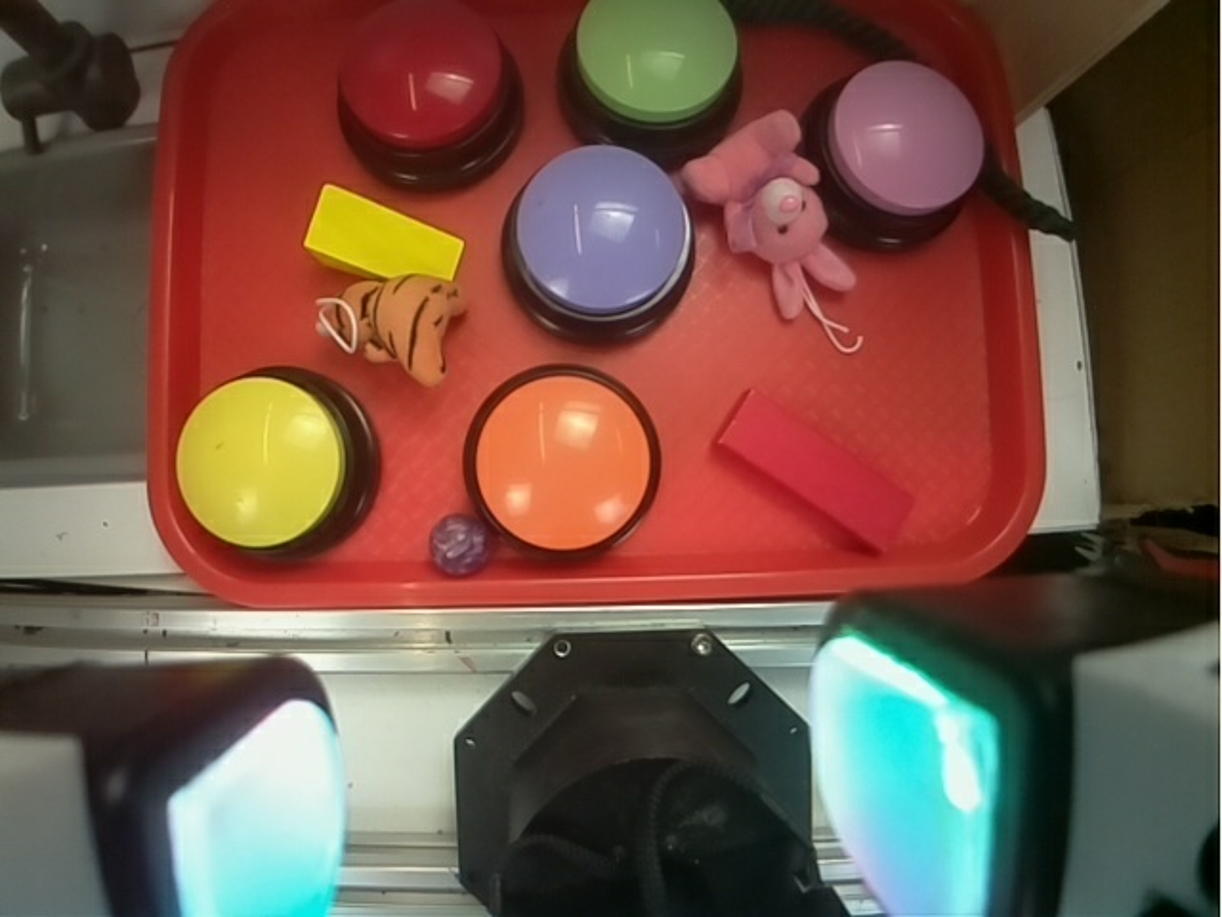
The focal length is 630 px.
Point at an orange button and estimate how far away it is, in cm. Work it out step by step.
Position in the image: (566, 459)
Edges: (483, 407), (642, 513)
Size in pixels = √((642 − 483)² + (513 − 407)²) = 191 px
Real size ≈ 7.9 cm
Depth = focal length × real size ÷ size in pixels = 630 × 7.9 ÷ 191 = 26.1 cm
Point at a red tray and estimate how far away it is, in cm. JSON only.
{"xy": [955, 383], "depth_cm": 29.6}
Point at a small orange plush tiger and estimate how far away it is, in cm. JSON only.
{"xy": [405, 321], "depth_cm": 24.7}
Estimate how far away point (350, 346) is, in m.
0.259
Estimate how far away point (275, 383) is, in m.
0.257
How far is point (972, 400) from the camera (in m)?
0.296
